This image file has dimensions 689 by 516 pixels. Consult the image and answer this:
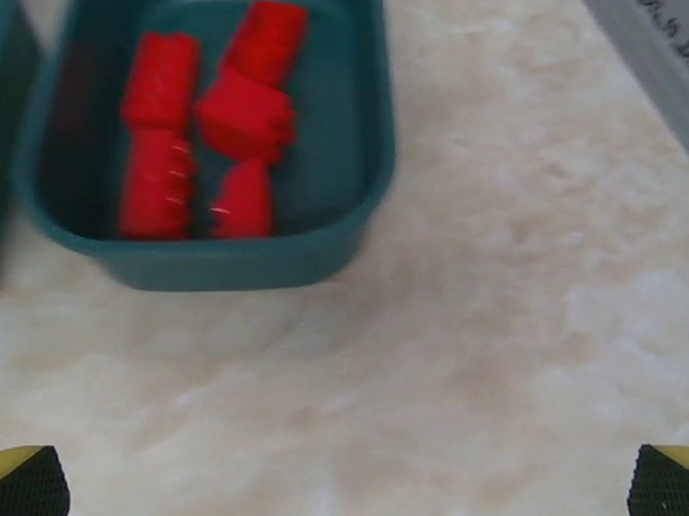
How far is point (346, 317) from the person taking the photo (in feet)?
0.95

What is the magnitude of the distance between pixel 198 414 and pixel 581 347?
0.595ft

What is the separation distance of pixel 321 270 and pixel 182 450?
0.10m

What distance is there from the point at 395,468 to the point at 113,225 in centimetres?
18.6

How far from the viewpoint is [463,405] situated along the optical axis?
26.8 cm

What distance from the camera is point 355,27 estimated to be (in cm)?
37.2

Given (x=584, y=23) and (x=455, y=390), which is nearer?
(x=455, y=390)

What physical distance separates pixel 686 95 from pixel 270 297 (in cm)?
32.1

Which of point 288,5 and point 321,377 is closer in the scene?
point 321,377

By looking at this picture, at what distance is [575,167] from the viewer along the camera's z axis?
335 millimetres

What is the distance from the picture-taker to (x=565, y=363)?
277mm

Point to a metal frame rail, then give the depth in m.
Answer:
(688, 101), 0.397 m

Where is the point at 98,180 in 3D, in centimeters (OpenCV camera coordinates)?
(-13.0, -4.1, 31.3)

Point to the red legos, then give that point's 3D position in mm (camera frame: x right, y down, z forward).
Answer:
(203,113), at (-73, -75, 306)

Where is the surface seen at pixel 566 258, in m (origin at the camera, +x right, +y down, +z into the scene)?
(0.115, 0.000, 0.305)

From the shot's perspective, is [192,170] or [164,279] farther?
[192,170]

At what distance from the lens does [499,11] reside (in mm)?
399

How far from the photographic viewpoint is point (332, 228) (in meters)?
0.24

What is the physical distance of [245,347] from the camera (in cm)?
28.1
